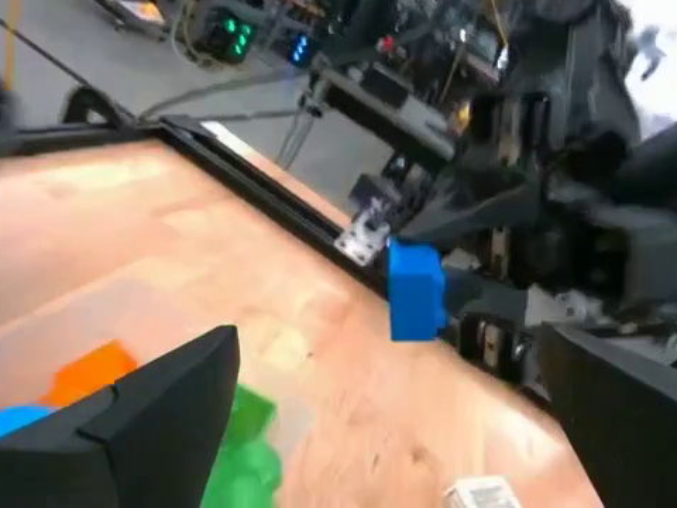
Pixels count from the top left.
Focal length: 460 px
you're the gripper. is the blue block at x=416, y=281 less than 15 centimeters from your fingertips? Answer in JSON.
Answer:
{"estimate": true}
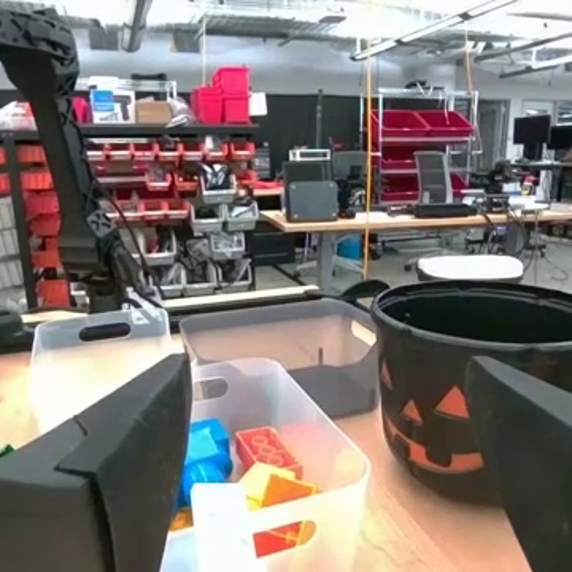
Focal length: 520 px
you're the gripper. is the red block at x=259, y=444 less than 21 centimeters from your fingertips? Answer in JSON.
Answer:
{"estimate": false}
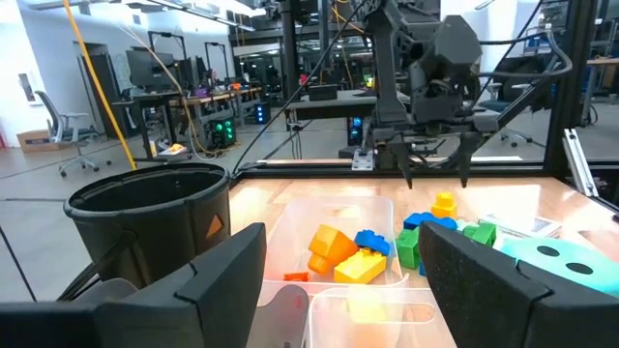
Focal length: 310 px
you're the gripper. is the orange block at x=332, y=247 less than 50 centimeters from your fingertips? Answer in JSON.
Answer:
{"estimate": true}
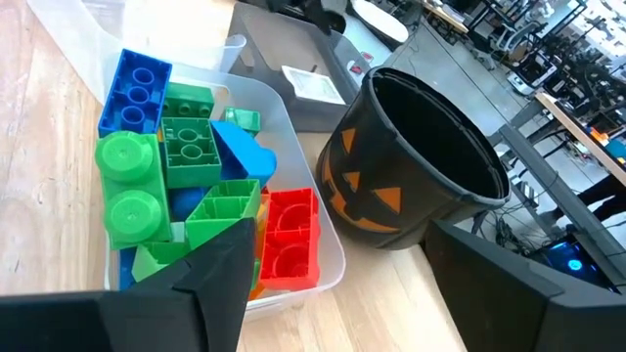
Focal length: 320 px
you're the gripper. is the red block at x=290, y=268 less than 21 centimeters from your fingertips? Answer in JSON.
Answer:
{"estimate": true}
